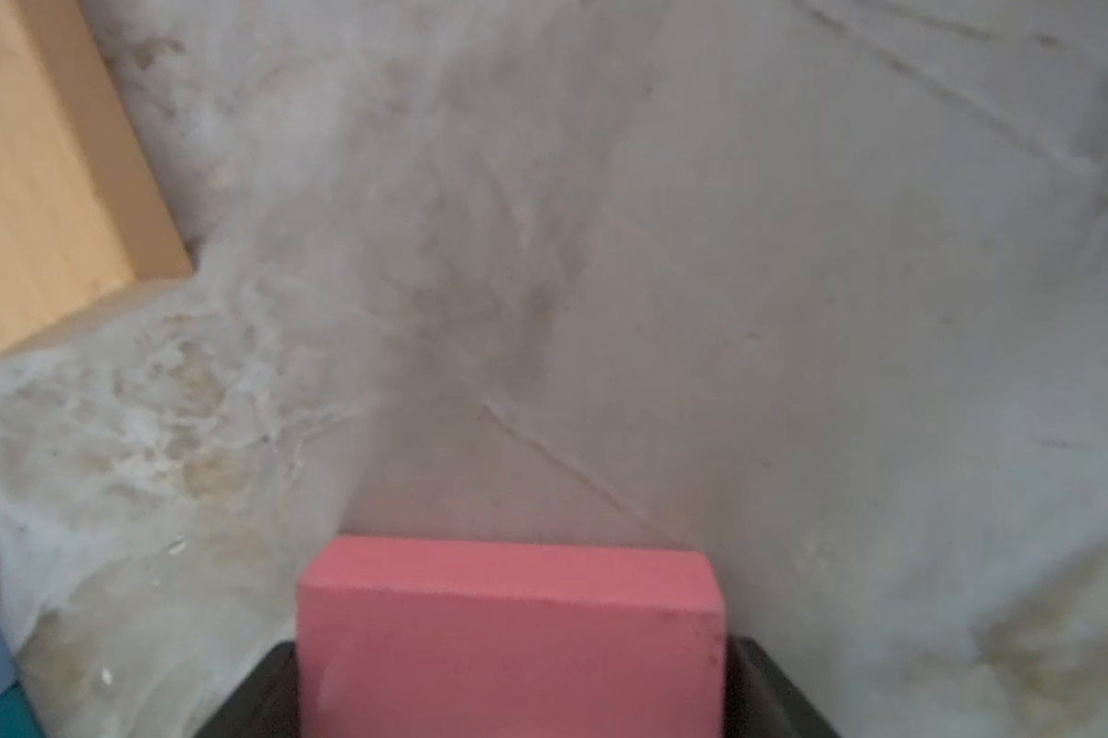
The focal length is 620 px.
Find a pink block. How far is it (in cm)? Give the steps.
Position in the image: (494, 664)
Opposite edges: (298, 659), (723, 678)
Size in pixels = sqrt((723 - 298)**2 + (678 - 659)**2) = 425 px
Real size ~ 5.8 cm
Depth = focal length * real size / size in pixels = 620 * 5.8 / 425 = 8.5 cm
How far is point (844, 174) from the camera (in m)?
0.09
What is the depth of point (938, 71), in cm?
8.5
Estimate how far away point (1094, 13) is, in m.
0.08
